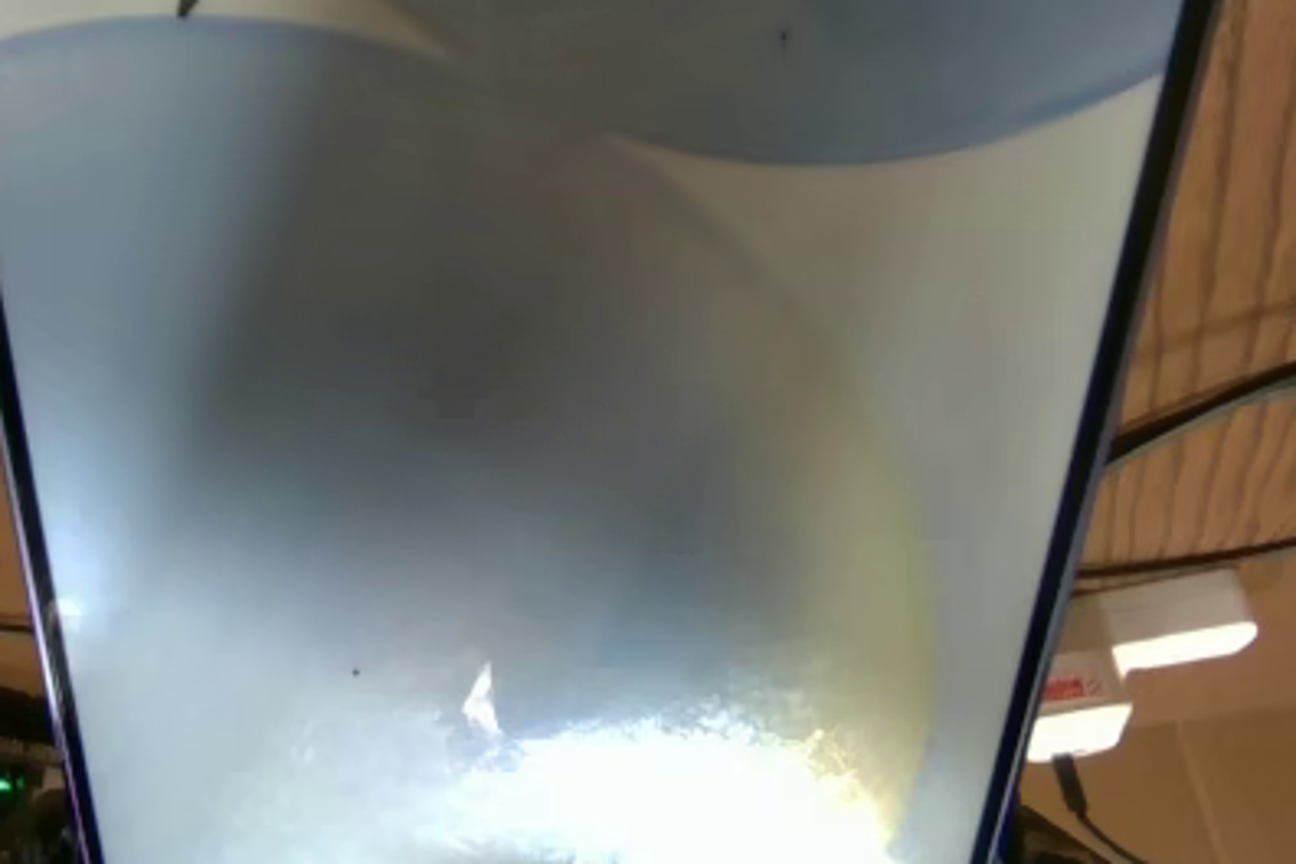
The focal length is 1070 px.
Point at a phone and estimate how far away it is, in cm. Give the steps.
Location: (561, 224)
Opposite edges: (8, 469), (1098, 469)
Size in pixels = 1098 - 8 = 1090 px
Actual size ~ 7.5 cm
Distance from the camera = focal length * actual size / size in pixels = 1070 * 7.5 / 1090 = 7.4 cm
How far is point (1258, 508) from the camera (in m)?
0.37
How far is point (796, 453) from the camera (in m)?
0.07
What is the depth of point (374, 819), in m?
0.09
